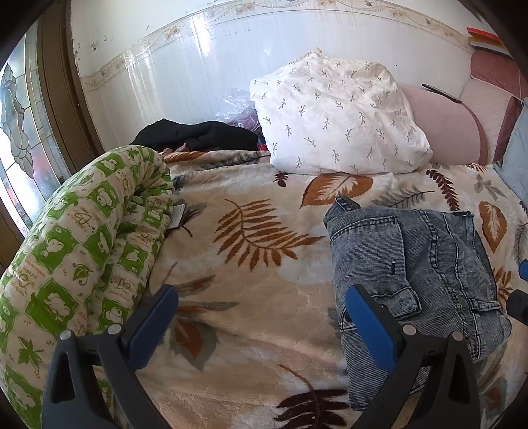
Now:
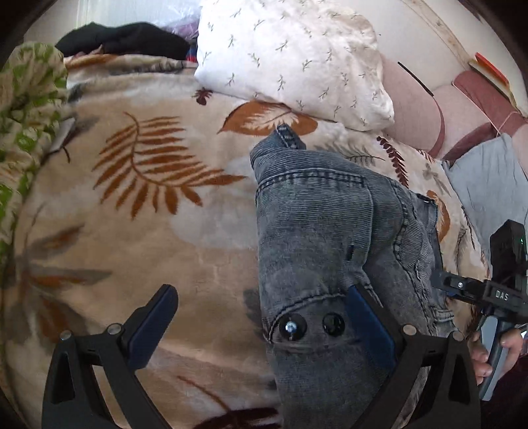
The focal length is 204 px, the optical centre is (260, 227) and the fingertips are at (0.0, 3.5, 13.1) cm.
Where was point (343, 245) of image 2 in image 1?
[387, 264]
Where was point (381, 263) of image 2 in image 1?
[418, 272]
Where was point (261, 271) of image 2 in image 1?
[335, 288]
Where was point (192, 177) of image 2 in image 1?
[288, 241]
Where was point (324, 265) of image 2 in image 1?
[374, 279]
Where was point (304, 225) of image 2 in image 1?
[358, 257]
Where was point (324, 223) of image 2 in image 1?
[370, 253]
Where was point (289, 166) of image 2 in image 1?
[346, 223]
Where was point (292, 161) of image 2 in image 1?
[347, 219]
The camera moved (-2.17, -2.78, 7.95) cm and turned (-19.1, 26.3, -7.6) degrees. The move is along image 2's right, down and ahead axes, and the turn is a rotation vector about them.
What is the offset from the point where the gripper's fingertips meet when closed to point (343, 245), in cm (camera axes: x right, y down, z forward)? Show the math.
Same point in image 1: (387, 264)
Lens distortion: too large to triangulate
Depth by eye ≈ 11.9 cm
Right of the camera ≈ 5.2 cm
Down from the camera ≈ 1.1 cm
Offset = (right, down, depth) - fingertips = (5.2, 1.1, 11.9) - (0.0, 3.5, 13.1) = (5.2, -2.4, -1.2) cm
Would closing now pinch that exact spot? no
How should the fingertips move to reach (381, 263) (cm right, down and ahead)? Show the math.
Same point in image 1: (418, 272)
Lens distortion: too large to triangulate
Depth by eye ≈ 12.3 cm
Right of the camera ≈ 8.5 cm
Down from the camera ≈ 2.5 cm
Offset = (right, down, depth) - fingertips = (8.5, 2.5, 12.3) - (0.0, 3.5, 13.1) = (8.5, -1.0, -0.8) cm
Would closing now pinch that exact spot? no
